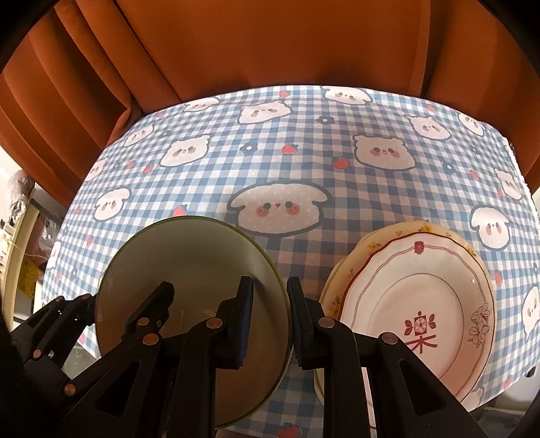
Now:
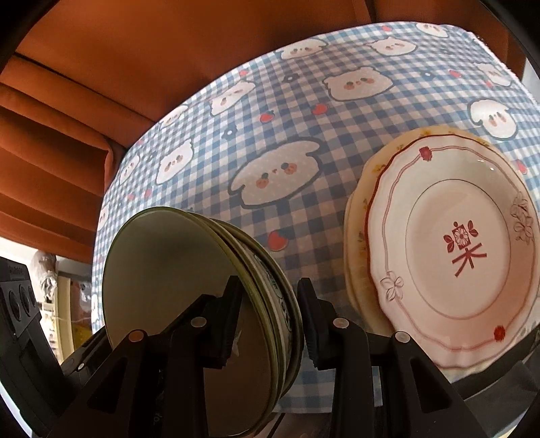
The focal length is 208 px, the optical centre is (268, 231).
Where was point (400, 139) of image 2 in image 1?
[402, 225]
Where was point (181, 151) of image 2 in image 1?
[196, 143]
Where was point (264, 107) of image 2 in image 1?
[290, 138]
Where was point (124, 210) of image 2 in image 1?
[118, 174]
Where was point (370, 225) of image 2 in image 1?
[349, 294]
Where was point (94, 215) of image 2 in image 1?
[87, 164]
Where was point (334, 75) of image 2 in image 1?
[366, 135]
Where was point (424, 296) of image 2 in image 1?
hidden
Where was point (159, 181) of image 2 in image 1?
[163, 162]
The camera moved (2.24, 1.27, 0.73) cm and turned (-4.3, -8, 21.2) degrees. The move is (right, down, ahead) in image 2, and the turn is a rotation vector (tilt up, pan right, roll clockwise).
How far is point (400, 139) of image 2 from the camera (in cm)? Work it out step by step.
Match in image 1: (402, 225)
Lens distortion: too large to triangulate
Depth ~ 14.0 cm
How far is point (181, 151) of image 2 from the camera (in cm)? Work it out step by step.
Match in image 1: (196, 143)
Lens distortion: too large to triangulate
Depth ~ 34.1 cm
